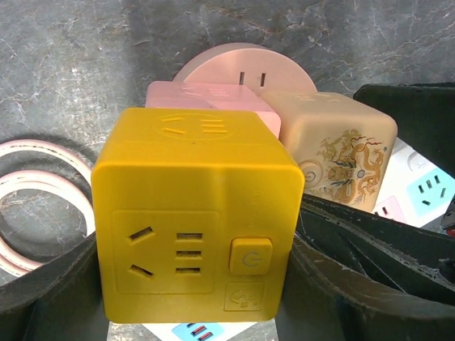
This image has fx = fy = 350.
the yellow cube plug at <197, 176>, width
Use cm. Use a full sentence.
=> The span of the yellow cube plug at <197, 176> from edge to edge is 5.8 cm.
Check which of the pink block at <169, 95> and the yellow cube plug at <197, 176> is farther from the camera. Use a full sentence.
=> Of the pink block at <169, 95> and the yellow cube plug at <197, 176>, the more remote from the camera is the pink block.
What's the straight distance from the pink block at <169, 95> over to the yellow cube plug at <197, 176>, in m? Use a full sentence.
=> The pink block at <169, 95> and the yellow cube plug at <197, 176> are 0.090 m apart.
